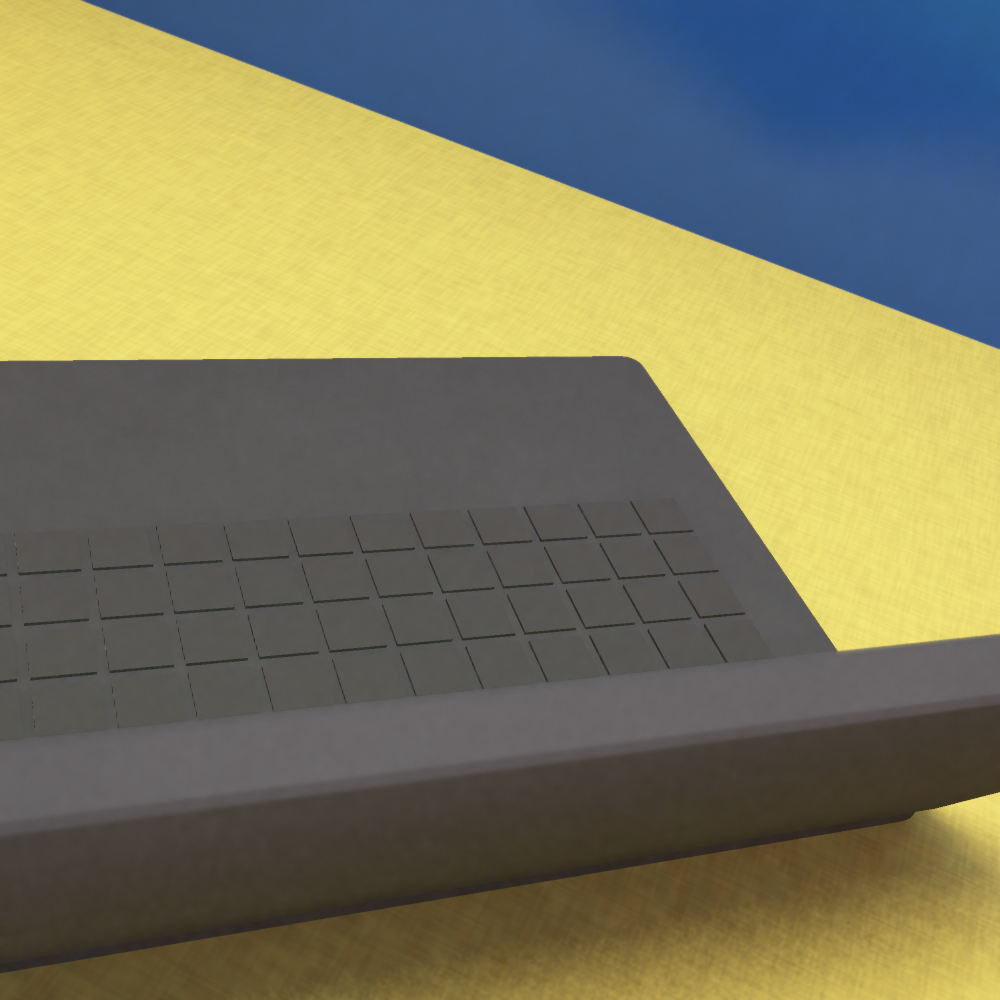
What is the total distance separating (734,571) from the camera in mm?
428

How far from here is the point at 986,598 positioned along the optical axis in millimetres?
465

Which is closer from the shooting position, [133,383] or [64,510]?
[64,510]

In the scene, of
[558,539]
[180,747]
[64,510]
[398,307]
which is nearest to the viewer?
[180,747]

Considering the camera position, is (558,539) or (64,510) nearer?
(64,510)

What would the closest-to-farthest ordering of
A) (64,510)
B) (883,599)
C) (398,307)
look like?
1. (64,510)
2. (883,599)
3. (398,307)

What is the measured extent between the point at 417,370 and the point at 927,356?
24.6 centimetres

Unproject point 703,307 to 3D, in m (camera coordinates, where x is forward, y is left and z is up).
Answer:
(0.584, -0.088, 0.083)

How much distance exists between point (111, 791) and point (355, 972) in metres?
0.205

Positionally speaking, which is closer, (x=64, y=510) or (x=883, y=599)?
(x=64, y=510)

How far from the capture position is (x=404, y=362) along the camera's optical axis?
48.0 cm

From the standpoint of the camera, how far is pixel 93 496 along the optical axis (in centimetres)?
39.1

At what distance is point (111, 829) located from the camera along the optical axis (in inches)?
4.77

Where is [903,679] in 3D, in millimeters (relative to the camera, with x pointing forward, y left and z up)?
(149, -44, -20)

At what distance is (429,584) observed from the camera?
1.283 feet

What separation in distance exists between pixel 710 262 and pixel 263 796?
20.83 inches

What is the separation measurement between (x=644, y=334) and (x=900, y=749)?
38.4 cm

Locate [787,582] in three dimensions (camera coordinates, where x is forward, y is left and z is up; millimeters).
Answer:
(429, -91, -26)

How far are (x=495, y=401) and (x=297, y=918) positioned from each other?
0.702 feet

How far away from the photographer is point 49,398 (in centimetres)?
42.1

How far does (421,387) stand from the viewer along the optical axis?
1.541 ft

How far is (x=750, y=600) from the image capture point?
0.418 meters

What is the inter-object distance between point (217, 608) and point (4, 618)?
0.054m
